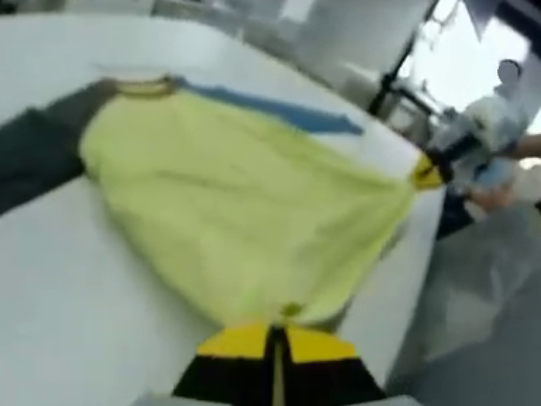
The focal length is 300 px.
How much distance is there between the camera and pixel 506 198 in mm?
989

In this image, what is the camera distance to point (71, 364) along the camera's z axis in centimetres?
12.3

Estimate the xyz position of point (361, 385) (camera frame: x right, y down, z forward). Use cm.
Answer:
(2.5, 5.2, 7.1)

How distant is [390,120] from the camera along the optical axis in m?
2.40

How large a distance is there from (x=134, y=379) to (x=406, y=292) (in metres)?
0.28

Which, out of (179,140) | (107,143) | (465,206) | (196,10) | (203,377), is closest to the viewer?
(203,377)

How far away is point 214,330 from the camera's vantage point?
0.598 feet

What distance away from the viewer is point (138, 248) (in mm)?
203

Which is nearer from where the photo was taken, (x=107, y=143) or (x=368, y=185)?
(x=107, y=143)

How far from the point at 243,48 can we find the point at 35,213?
98.9 cm

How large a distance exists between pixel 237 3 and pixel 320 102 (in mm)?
2487

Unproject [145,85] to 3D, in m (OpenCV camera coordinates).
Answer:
(-0.198, -0.185, 0.420)

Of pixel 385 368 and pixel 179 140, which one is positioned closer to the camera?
pixel 385 368

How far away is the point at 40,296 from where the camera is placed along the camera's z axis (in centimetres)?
14.2

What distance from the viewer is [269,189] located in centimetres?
32.7

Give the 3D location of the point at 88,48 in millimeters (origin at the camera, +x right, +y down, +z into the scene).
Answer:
(-380, -318, 476)

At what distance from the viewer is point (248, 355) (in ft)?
0.29

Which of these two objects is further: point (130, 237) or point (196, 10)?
point (196, 10)

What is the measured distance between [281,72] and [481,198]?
0.98 metres

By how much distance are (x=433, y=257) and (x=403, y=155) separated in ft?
1.27

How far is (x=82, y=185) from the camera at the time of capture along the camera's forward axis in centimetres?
22.7

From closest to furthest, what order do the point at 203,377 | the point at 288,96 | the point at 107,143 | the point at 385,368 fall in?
the point at 203,377 → the point at 385,368 → the point at 107,143 → the point at 288,96

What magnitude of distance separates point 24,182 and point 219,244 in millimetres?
182
